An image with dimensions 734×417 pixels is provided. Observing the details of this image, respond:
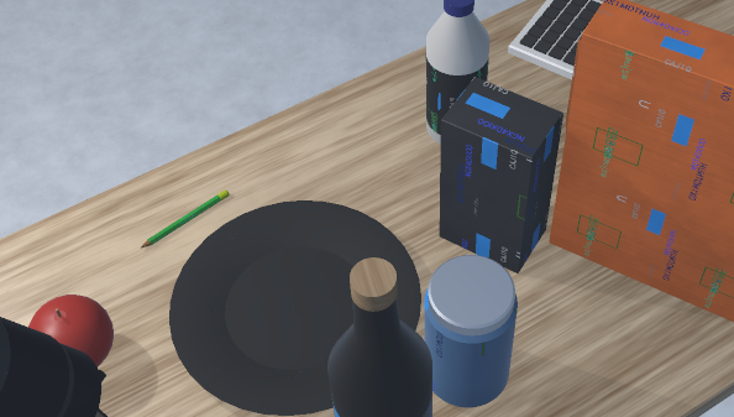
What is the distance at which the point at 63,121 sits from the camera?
230.5cm

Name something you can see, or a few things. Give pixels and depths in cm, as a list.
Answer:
- plate [278,302]: 98.4 cm
- jar [470,329]: 80.2 cm
- pencil [185,218]: 104.8 cm
- bottle [454,56]: 99.4 cm

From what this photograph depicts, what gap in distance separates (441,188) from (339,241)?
0.414 feet

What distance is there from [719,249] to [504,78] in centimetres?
36.6

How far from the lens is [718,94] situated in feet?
2.488

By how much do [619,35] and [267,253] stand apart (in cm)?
42.2

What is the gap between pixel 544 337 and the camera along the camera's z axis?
3.115 ft

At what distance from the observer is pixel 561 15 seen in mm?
1195

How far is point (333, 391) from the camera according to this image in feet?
2.384

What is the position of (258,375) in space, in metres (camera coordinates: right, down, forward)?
(-0.099, 0.153, 0.932)

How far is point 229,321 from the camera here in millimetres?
974

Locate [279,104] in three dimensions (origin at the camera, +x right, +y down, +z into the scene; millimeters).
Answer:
(-199, -237, 2306)

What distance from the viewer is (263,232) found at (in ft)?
3.372

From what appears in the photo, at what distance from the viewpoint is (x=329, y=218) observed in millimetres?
1032
